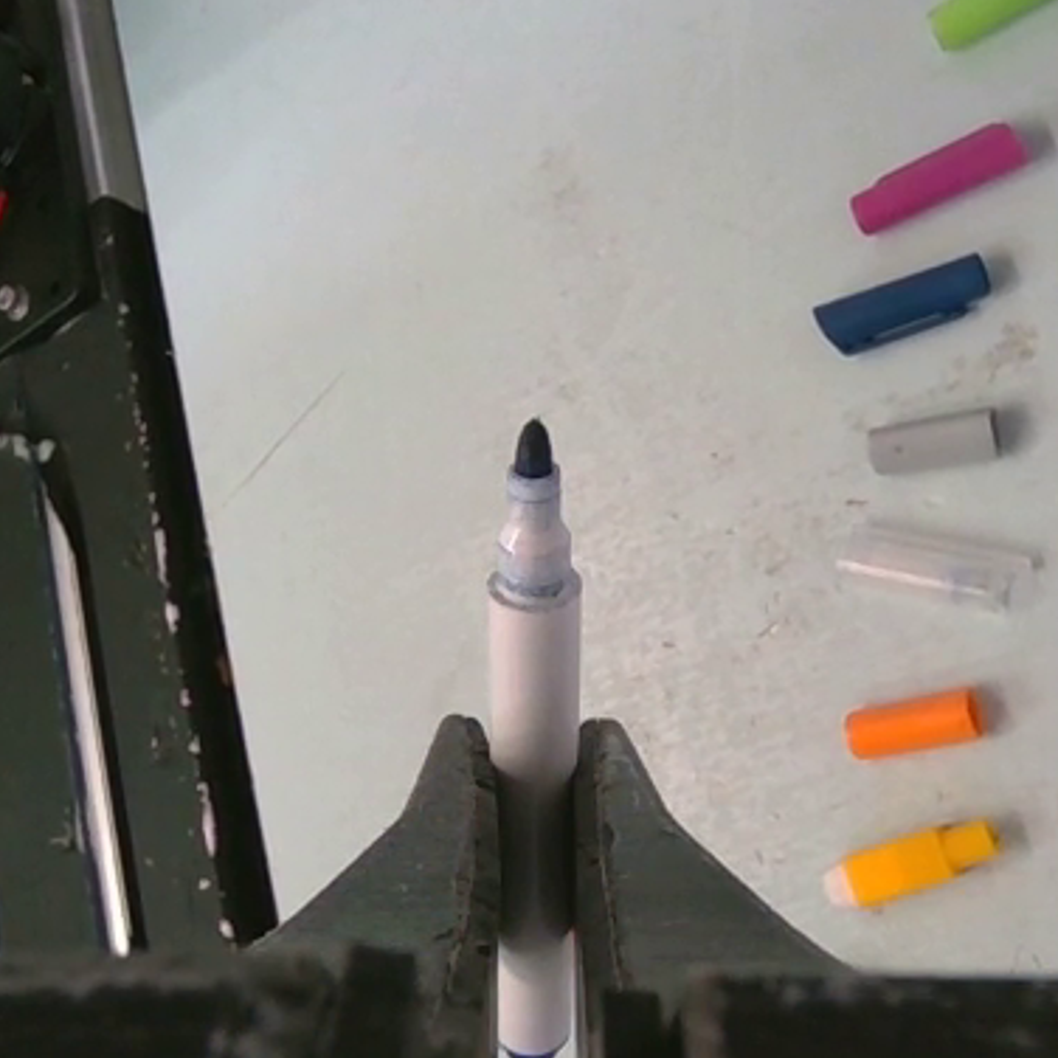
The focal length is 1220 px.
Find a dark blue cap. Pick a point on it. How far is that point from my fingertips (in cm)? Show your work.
Where the fingertips would meet: pixel (541, 749), depth: about 14.9 cm
Dark blue cap: pixel (913, 305), depth: about 29.6 cm
Ahead = object depth - fingertip depth = 29.6 - 14.9 = 14.7 cm
Right of the fingertips: about 9.0 cm
Down from the fingertips: about -9.1 cm
Straight-line distance = sqrt(ahead^2 + right^2 + down^2) = sqrt(14.7^2 + 9.0^2 + (-9.1)^2) = 19.5 cm
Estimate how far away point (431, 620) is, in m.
0.373
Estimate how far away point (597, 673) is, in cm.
34.1
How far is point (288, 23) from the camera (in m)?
0.434
